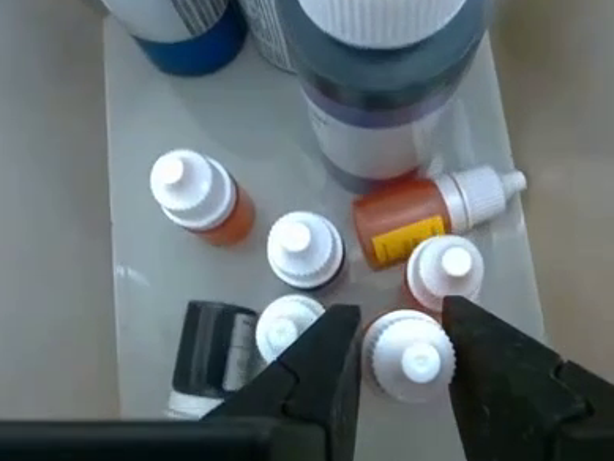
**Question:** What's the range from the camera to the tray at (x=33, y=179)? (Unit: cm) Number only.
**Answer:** 13.0

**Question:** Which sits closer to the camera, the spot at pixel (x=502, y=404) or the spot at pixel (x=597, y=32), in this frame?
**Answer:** spot at pixel (x=502, y=404)

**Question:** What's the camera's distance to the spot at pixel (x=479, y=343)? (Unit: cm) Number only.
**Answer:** 8.1

